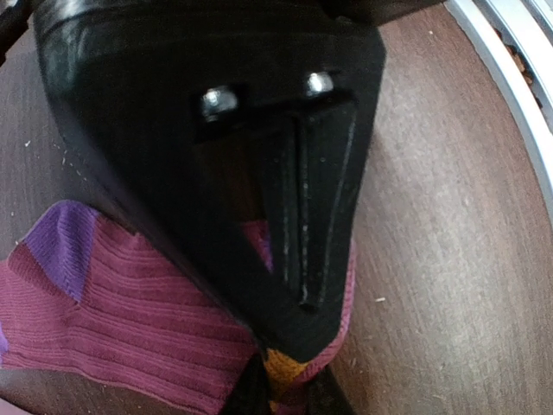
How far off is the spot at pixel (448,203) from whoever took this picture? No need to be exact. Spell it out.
eighty-eight millimetres
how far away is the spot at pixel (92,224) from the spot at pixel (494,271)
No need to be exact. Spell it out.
one hundred sixty-seven millimetres
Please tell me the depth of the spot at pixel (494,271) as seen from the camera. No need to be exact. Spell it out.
eighty-three millimetres
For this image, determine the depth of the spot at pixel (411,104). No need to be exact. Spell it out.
ninety-two millimetres
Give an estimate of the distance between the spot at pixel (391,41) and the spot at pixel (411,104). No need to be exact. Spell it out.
twenty-eight millimetres
